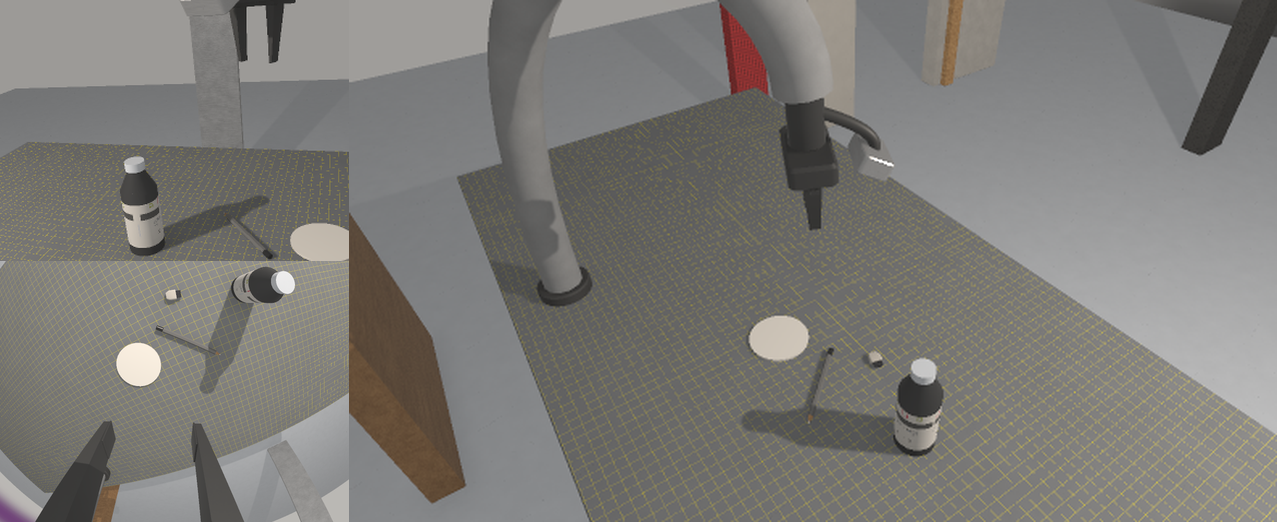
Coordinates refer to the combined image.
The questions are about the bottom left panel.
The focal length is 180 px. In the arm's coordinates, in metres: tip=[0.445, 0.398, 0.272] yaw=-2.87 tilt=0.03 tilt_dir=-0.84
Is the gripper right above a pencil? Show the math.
Pencil: at (187, 339)
Going straight down, the gripper lands at: (168, 338)
Offset right in the image ≈ 0.036 m
Offset up in the image ≈ -0.001 m
Image right, in the arm's axes = (cos(yaw), sin(yaw)) = (cos(-2.87), sin(-2.87)) = (-0.963, -0.268)
Image up, in the arm's axes = (-sin(yaw), cos(yaw)) = (0.268, -0.963)
Move = offset right × image right + offset up × image up = 0.036 × (-0.963, -0.268) + (-0.001) × (0.268, -0.963) = (-0.035, -0.009) m
Target = tip + move = (0.445, 0.398) + (-0.035, -0.009) = (0.410, 0.389) m
Distance to move = √((-0.035)² + (-0.009)²) = 0.036 m
Lined up (within 0.02 m)? 0.036 ≥ 0.02, so no
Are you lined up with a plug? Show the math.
Plug: at (172, 295)
Going straight down, the gripper lands at: (168, 338)
Offset right in the image ≈ 0.007 m
Offset up in the image ≈ 0.086 m
Image right, in the arm's axes = (cos(yaw), sin(yaw)) = (cos(-2.87), sin(-2.87)) = (-0.963, -0.268)
Image up, in the arm's axes = (-sin(yaw), cos(yaw)) = (0.268, -0.963)
Move = offset right × image right + offset up × image up = 0.007 × (-0.963, -0.268) + 0.086 × (0.268, -0.963) = (0.016, -0.085) m
Target = tip + move = (0.445, 0.398) + (0.016, -0.085) = (0.461, 0.313) m
Distance to move = √(0.016² + (-0.085)²) = 0.086 m
Lined up (within 0.02 m)? 0.086 ≥ 0.02, so no
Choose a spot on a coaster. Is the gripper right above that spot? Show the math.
Coaster: at (138, 364)
Going straight down, the gripper lands at: (168, 338)
Offset right in the image ≈ -0.062 m
Offset up in the image ≈ -0.053 m
Image right, in the arm's axes = (cos(yaw), sin(yaw)) = (cos(-2.87), sin(-2.87)) = (-0.963, -0.268)
Image up, in the arm's axes = (-sin(yaw), cos(yaw)) = (0.268, -0.963)
Move = offset right × image right + offset up × image up = -0.062 × (-0.963, -0.268) + (-0.053) × (0.268, -0.963) = (0.046, 0.068) m
Target = tip + move = (0.445, 0.398) + (0.046, 0.068) = (0.491, 0.466) m
Distance to move = √(0.046² + 0.068²) = 0.082 m
Lined up (within 0.02 m)? 0.082 ≥ 0.02, so no
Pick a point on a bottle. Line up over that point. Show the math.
Bottle: at (262, 286)
Going straight down, the gripper lands at: (168, 338)
Offset right in the image ≈ 0.128 m
Offset up in the image ≈ 0.103 m
Image right, in the arm's axes = (cos(yaw), sin(yaw)) = (cos(-2.87), sin(-2.87)) = (-0.963, -0.268)
Image up, in the arm's axes = (-sin(yaw), cos(yaw)) = (0.268, -0.963)
Move = offset right × image right + offset up × image up = 0.128 × (-0.963, -0.268) + 0.103 × (0.268, -0.963) = (-0.096, -0.133) m
Target = tip + move = (0.445, 0.398) + (-0.096, -0.133) = (0.349, 0.265) m
Distance to move = √((-0.096)² + (-0.133)²) = 0.164 m
Lined up before the move (within 0.02 m)? 0.164 ≥ 0.02, so no
